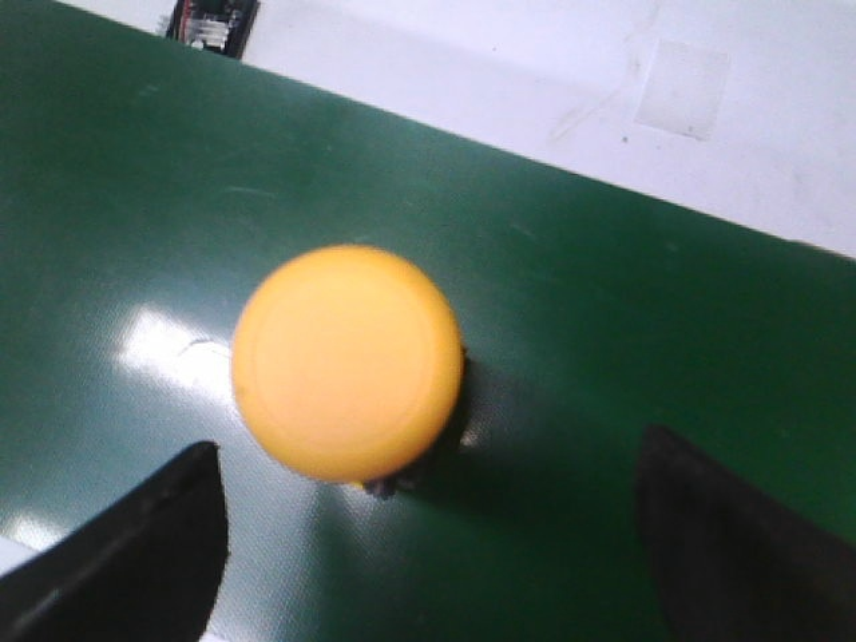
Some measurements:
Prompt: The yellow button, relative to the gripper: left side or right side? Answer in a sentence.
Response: To bring the tool in line with the yellow button, nudge it left.

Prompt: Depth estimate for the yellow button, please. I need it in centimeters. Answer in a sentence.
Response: The yellow button has a depth from the camera of 10.9 cm.

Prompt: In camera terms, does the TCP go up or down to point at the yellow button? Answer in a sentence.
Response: To point right at the yellow button, the image-frame shift for the gripper is up.

